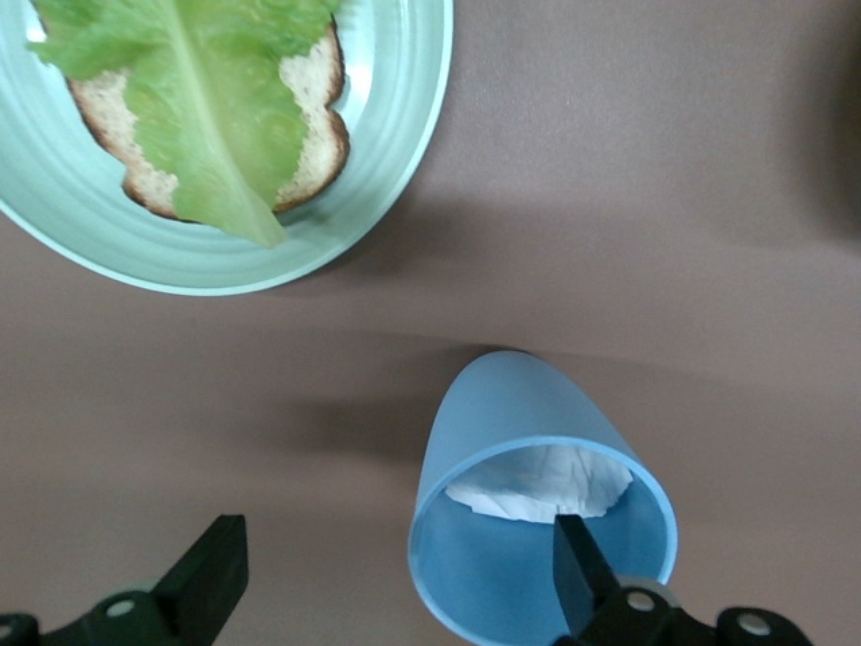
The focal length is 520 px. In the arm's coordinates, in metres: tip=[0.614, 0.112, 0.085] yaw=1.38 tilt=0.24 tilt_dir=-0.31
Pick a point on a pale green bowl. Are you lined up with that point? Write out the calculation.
Pale green bowl: at (61, 191)
Where the gripper would land: (402, 526)
Gap right in the picture ≈ -0.141 m
Gap up in the picture ≈ 0.100 m
Picture right, in the arm's axes = (cos(yaw), sin(yaw)) = (cos(1.38), sin(1.38)) = (0.190, 0.982)
Picture up, in the arm's axes = (-sin(yaw), cos(yaw)) = (-0.982, 0.190)
Move = gap right × picture right + gap up × picture up = -0.141 × (0.190, 0.982) + 0.100 × (-0.982, 0.190) = (-0.125, -0.119) m
Goal = tip + move = (0.614, 0.112) + (-0.125, -0.119) = (0.489, -0.007) m
Length of the move = √((-0.125)² + (-0.119)²) = 0.173 m
Lined up (within 0.02 m)? 0.173 ≥ 0.02, so no
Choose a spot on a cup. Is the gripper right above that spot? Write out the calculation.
Cup: at (479, 568)
Where the gripper would land: (402, 526)
Gap right in the picture ≈ 0.026 m
Gap up in the picture ≈ -0.034 m
Picture right, in the arm's axes = (cos(yaw), sin(yaw)) = (cos(1.38), sin(1.38)) = (0.190, 0.982)
Picture up, in the arm's axes = (-sin(yaw), cos(yaw)) = (-0.982, 0.190)
Move = gap right × picture right + gap up × picture up = 0.026 × (0.190, 0.982) + (-0.034) × (-0.982, 0.190) = (0.038, 0.019) m
Goal = tip + move = (0.614, 0.112) + (0.038, 0.019) = (0.652, 0.131) m
Length of the move = √(0.038² + 0.019²) = 0.042 m
Lined up (within 0.02 m)? 0.042 ≥ 0.02, so no
